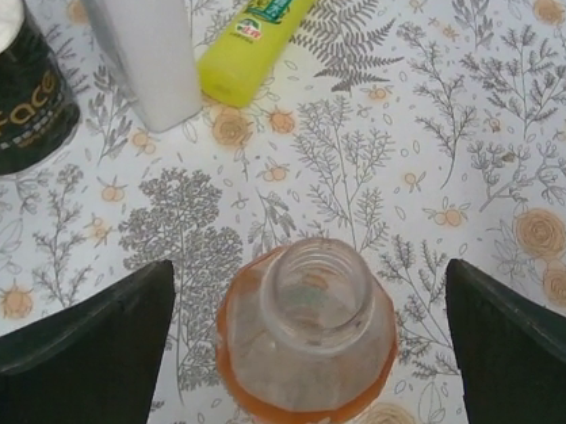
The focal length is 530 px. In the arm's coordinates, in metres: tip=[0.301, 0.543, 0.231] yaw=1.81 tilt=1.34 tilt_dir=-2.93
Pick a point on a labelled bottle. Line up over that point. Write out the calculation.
Labelled bottle: pixel (305, 317)
Going straight down, the gripper lands at: (308, 273)
Gap right in the picture ≈ -0.002 m
Gap up in the picture ≈ -0.015 m
Picture right, in the arm's axes = (cos(yaw), sin(yaw)) = (cos(1.81), sin(1.81)) = (-0.237, 0.972)
Picture up, in the arm's axes = (-sin(yaw), cos(yaw)) = (-0.972, -0.237)
Move = gap right × picture right + gap up × picture up = -0.002 × (-0.237, 0.972) + (-0.015) × (-0.972, -0.237) = (0.015, 0.002) m
Target = tip + move = (0.301, 0.543) + (0.015, 0.002) = (0.316, 0.545) m
Distance to move = √(0.015² + 0.002²) = 0.015 m
Lined up already (within 0.02 m)? 0.015 < 0.02, so yes
